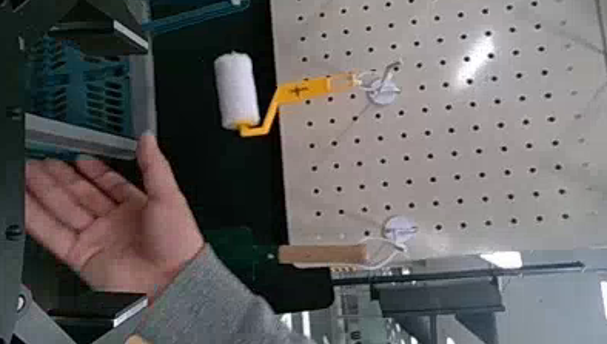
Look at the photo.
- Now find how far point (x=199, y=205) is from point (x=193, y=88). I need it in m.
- Roughly 0.164 m.
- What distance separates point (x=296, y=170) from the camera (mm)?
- Somewhere near 429 mm.
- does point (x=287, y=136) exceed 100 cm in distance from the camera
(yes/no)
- No
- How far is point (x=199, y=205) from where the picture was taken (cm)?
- Maybe 45.2 cm.
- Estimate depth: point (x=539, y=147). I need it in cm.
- Its depth is about 38.8 cm.
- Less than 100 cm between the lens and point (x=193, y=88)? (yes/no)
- Yes
